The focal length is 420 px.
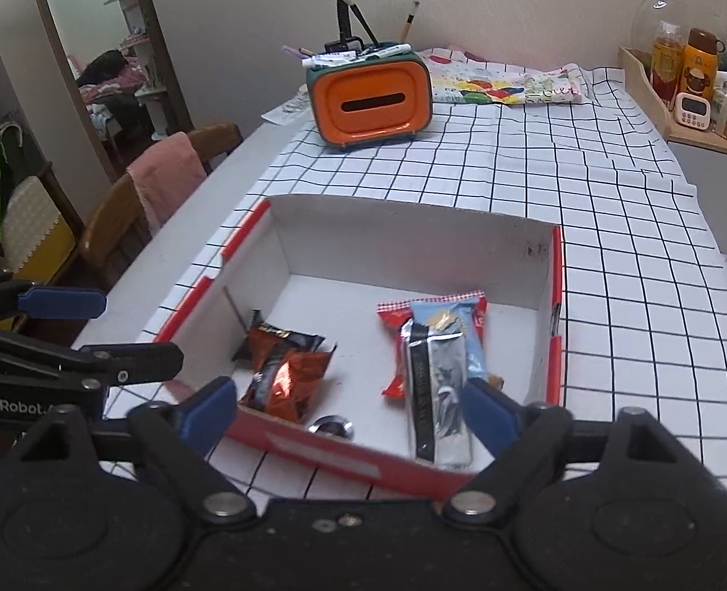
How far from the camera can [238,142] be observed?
2.868 feet

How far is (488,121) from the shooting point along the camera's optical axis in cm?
69.0

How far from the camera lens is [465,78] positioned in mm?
797

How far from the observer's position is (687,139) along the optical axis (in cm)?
56.3

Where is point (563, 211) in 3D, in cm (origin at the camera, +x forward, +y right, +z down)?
(49.9, 26.3, -10.8)

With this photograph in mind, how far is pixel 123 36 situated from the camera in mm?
2509

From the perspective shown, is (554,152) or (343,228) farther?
(554,152)

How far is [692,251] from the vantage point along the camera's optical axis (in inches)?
16.35

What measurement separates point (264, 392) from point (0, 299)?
0.206 metres

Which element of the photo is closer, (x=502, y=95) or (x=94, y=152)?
(x=502, y=95)

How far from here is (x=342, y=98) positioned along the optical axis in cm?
60.0

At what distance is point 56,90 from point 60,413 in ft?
7.502

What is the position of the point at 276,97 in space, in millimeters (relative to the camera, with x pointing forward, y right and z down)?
(1102, -250, -575)

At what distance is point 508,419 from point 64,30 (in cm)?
435.4

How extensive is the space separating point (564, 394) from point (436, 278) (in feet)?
0.548

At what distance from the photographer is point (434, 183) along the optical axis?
0.578 metres

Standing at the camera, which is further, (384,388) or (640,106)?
(640,106)

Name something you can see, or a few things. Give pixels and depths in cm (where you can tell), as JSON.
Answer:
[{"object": "red packet", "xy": [394, 316]}, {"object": "light blue packet", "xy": [445, 318], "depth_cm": 33.9}, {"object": "silver bar", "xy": [436, 398], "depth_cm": 30.2}]
